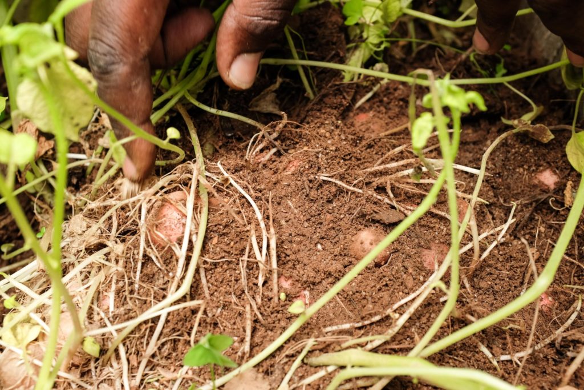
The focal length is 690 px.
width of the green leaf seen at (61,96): 0.023 m
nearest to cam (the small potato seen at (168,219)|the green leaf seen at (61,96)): the green leaf
